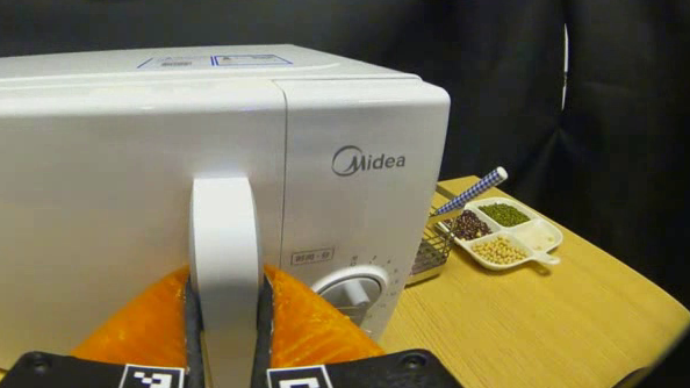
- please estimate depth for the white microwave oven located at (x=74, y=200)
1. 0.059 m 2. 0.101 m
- 2. 0.101 m
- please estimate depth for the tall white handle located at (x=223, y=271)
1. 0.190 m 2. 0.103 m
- 2. 0.103 m
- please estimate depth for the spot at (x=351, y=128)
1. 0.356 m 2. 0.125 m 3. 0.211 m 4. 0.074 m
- 2. 0.125 m
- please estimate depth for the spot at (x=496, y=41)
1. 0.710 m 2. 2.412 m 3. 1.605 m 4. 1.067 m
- 1. 0.710 m
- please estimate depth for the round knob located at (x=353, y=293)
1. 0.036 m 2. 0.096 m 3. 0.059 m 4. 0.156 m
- 4. 0.156 m
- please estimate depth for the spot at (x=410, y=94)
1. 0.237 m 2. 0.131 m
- 2. 0.131 m
